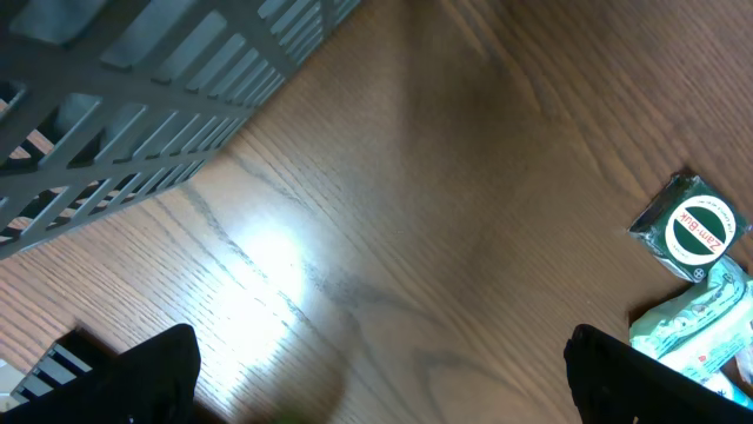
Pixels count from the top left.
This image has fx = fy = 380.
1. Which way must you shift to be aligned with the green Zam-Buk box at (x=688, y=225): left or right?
right
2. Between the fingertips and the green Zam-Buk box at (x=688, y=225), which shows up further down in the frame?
the fingertips
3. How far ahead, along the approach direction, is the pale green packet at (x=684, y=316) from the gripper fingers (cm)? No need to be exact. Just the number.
17
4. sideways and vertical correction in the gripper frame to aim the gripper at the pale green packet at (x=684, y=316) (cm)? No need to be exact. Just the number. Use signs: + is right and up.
[+25, -14]
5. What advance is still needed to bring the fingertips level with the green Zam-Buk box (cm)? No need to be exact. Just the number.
19
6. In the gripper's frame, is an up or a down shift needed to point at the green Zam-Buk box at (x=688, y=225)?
down
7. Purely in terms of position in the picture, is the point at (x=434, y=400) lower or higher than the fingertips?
lower
